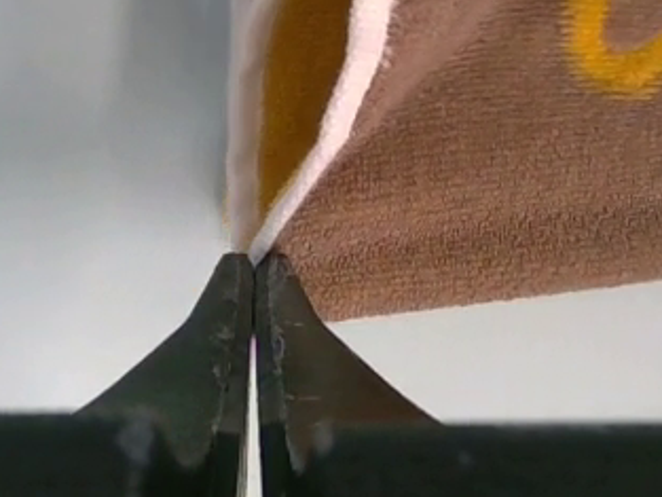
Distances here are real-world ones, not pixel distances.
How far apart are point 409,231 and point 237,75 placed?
4.9cm

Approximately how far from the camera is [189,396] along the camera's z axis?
84 mm

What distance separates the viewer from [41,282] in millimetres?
183

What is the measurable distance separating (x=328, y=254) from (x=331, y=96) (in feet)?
0.107

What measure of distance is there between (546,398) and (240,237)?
0.418 feet

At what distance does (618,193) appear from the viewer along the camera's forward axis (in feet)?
0.657

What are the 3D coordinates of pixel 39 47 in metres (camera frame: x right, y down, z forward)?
(-0.059, -0.040, 0.159)

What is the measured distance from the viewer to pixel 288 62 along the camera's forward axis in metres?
0.157

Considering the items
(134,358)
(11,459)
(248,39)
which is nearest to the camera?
(11,459)

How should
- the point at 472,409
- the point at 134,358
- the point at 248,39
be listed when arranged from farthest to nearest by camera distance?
the point at 472,409, the point at 134,358, the point at 248,39

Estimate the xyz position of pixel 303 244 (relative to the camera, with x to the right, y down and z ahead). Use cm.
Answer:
(-0.6, -0.1, 16.6)

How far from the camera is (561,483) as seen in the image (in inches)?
1.37

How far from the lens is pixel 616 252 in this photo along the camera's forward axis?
0.673 ft

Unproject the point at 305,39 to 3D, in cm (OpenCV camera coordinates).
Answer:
(-0.5, -4.0, 15.4)

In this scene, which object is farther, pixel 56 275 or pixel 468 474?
pixel 56 275

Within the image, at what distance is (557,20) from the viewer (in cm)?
17.6

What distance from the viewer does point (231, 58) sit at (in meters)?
0.171

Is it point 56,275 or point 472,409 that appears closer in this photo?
point 56,275

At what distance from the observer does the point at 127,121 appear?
0.173 m

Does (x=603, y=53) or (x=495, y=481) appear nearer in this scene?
(x=495, y=481)

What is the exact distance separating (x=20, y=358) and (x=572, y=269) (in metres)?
0.131

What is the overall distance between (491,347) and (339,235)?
93 mm

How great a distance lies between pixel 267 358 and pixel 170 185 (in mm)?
94
